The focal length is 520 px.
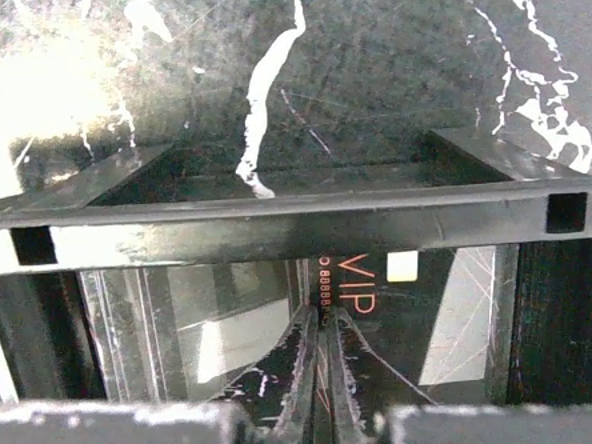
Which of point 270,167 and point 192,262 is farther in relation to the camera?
point 270,167

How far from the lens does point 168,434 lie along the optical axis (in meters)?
0.033

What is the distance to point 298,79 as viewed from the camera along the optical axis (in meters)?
0.156

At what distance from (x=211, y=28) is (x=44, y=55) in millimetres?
48

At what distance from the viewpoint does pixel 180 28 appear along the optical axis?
6.00 inches

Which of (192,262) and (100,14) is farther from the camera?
(100,14)

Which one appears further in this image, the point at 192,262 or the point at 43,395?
the point at 43,395

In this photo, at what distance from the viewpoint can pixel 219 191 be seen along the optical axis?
14.9cm

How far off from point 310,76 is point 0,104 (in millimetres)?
91

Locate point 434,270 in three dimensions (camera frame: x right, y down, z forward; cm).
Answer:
(4.6, 1.6, 17.0)

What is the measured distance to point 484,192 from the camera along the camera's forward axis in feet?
0.282

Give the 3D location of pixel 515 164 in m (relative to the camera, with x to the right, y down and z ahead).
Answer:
(0.049, -0.013, 0.114)

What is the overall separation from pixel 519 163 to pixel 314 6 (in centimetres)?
7.4

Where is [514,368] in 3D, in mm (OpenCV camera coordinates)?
(76, 51, 176)

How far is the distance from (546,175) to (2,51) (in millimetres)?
149

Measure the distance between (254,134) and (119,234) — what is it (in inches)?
3.18

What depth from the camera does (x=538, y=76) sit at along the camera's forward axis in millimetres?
154

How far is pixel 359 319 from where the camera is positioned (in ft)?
0.578

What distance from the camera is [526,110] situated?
0.157 metres

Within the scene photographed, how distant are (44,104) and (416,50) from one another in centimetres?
11.0

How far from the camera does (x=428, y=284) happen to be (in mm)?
172
